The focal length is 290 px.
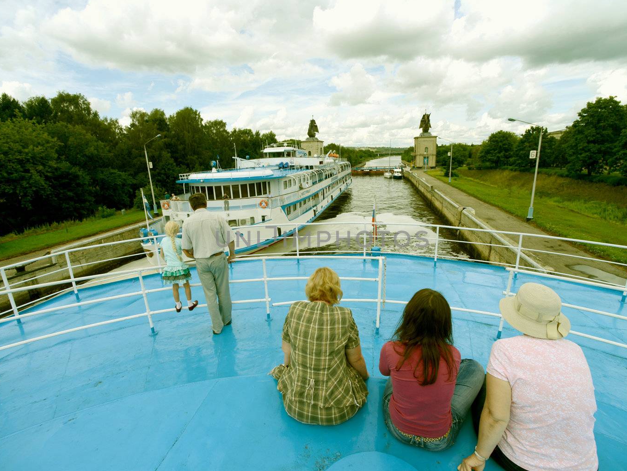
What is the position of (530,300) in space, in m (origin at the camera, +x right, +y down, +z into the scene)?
(1.35, 0.40, 1.75)

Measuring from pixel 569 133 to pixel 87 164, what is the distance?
2219 inches

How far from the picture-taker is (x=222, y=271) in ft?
13.2

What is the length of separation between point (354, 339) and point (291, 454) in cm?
104

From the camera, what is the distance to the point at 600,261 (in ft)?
30.7

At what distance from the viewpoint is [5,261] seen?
1417cm

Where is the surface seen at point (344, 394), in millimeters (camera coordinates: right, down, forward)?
(263, 1344, 2411)

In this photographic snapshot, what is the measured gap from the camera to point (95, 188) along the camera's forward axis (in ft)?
103

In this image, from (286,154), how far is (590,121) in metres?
34.5

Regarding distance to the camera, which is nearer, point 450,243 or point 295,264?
point 295,264

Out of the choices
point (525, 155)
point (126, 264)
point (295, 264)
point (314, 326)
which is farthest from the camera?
point (525, 155)

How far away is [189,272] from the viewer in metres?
4.63

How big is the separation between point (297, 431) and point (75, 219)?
106ft

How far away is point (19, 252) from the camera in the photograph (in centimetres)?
1542

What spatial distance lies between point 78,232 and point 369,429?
80.1 ft

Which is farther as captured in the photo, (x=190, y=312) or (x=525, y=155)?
(x=525, y=155)

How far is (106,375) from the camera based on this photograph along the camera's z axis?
3.61 metres

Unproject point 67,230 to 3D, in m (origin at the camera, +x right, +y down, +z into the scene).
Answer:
(-17.64, -0.37, 21.07)

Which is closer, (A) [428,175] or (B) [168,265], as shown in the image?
(B) [168,265]

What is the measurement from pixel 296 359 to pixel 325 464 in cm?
81

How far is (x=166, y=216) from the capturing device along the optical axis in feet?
61.9

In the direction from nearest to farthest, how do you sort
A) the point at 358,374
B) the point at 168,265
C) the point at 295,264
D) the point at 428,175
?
the point at 358,374 < the point at 168,265 < the point at 295,264 < the point at 428,175

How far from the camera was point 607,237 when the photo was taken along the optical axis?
562 inches
